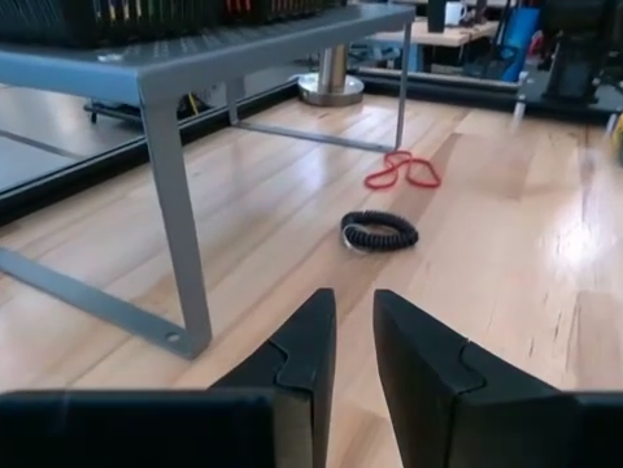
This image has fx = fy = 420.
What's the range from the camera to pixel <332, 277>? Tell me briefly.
In this image, the depth of pixel <332, 277> is roughly 26.3 cm.
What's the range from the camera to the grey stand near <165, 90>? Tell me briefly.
In this image, the depth of the grey stand near <165, 90> is roughly 14.8 cm.
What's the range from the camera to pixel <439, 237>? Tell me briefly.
In this image, the depth of pixel <439, 237> is roughly 30.2 cm.
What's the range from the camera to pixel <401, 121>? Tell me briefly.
In this image, the depth of pixel <401, 121> is roughly 42.1 cm.
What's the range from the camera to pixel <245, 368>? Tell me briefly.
In this image, the depth of pixel <245, 368> is roughly 6.6 cm.
